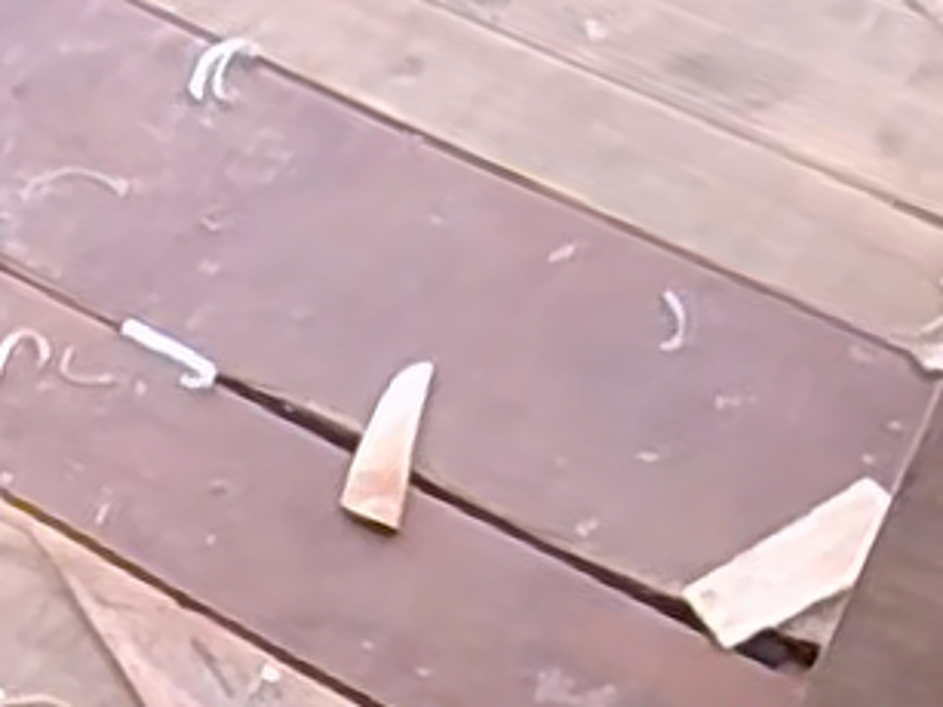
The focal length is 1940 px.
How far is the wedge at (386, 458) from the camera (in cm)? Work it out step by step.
Edge pixels: (418, 361), (381, 532)
Physical size ~ 8.3 cm
Size in pixels = sqrt((418 - 381)**2 + (532 - 361)**2) = 175 px
Depth = focal length * physical size / size in pixels = 1940 * 8.3 / 175 = 92.0 cm
